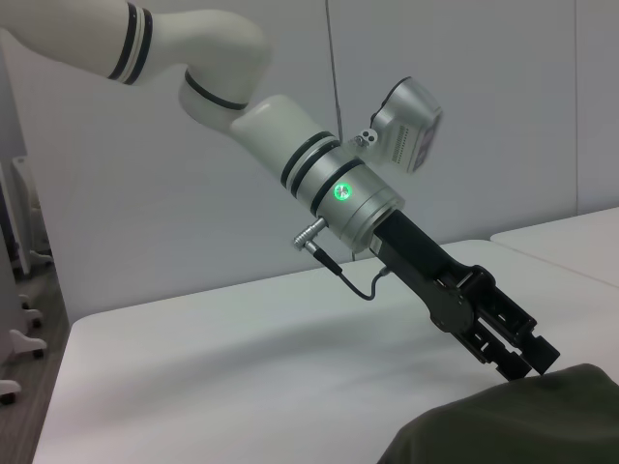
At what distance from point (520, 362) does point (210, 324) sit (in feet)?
1.199

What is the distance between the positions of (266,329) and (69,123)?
1.148ft

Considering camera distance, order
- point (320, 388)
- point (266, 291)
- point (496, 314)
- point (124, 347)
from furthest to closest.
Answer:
point (266, 291)
point (124, 347)
point (320, 388)
point (496, 314)

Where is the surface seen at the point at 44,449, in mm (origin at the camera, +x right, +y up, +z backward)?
(-214, -170, -468)

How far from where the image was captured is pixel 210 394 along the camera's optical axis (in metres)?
0.525

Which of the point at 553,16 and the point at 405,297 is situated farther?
the point at 553,16

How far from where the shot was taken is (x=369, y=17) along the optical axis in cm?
79.5

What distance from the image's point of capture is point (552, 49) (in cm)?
88.0

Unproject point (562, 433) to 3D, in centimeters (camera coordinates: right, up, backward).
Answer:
(16.0, -13.0, -38.4)

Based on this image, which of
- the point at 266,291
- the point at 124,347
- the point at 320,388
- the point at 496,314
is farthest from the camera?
the point at 266,291

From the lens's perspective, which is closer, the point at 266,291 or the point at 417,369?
the point at 417,369

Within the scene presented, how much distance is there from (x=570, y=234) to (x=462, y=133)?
0.699ft

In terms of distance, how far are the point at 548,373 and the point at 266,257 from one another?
1.505 feet

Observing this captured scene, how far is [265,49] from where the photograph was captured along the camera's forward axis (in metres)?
0.478

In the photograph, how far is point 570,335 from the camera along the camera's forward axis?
54.9 cm

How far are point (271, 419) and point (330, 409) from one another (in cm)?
4.8

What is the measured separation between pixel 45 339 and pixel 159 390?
1980 mm

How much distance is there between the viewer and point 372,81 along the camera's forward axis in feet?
2.682

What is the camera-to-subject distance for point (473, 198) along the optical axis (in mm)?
903

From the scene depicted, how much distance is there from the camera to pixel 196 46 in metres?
0.455

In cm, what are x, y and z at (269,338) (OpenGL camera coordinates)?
(-4.9, -11.2, -62.6)

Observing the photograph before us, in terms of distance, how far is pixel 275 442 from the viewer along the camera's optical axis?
0.442 metres
